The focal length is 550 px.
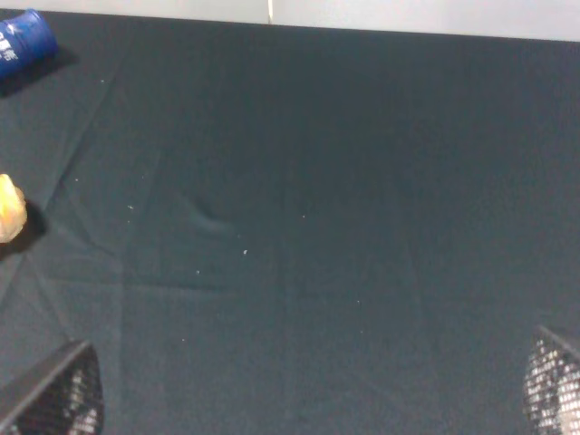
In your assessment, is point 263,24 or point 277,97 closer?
point 277,97

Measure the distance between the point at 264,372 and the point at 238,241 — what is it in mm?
116

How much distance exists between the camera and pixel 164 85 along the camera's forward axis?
58.3cm

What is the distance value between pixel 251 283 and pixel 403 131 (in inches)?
9.01

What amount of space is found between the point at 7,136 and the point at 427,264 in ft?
1.32

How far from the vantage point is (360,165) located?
51.6 cm

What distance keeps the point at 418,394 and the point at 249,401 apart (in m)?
0.11

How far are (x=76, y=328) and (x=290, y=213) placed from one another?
0.19 metres

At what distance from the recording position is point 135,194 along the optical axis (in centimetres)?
48.5

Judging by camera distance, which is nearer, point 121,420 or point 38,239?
point 121,420

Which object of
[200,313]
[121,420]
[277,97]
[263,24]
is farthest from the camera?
[263,24]

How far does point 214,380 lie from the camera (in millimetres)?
380

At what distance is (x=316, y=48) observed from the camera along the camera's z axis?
634mm

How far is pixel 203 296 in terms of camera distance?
1.384 ft

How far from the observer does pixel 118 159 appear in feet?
1.68

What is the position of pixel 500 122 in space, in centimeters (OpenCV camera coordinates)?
(21.0, -9.6, 55.9)

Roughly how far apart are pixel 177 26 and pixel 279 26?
0.12 m

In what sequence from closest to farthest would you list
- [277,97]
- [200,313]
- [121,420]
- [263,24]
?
[121,420], [200,313], [277,97], [263,24]

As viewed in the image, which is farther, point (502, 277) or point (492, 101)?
point (492, 101)

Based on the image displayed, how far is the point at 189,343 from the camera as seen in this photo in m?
0.40

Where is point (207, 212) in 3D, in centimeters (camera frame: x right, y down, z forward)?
(-7.2, -0.5, 47.4)

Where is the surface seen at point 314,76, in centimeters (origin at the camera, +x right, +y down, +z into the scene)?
(2.4, -15.4, 60.0)

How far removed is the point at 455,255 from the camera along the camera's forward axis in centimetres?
45.3
